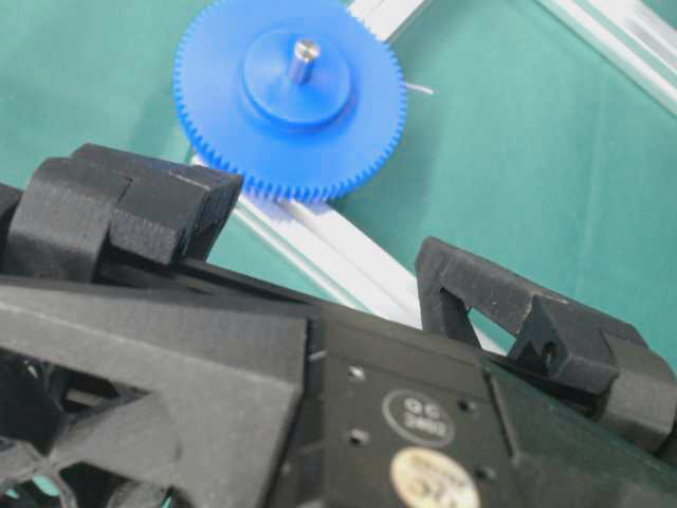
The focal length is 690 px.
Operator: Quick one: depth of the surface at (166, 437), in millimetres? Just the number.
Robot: 92
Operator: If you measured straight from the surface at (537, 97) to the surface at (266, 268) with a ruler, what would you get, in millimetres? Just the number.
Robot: 172
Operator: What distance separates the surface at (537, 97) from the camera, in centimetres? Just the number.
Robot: 36.9
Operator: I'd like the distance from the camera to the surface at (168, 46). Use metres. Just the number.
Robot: 0.373
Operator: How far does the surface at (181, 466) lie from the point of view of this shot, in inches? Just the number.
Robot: 3.5
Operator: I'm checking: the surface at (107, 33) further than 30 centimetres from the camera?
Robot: Yes
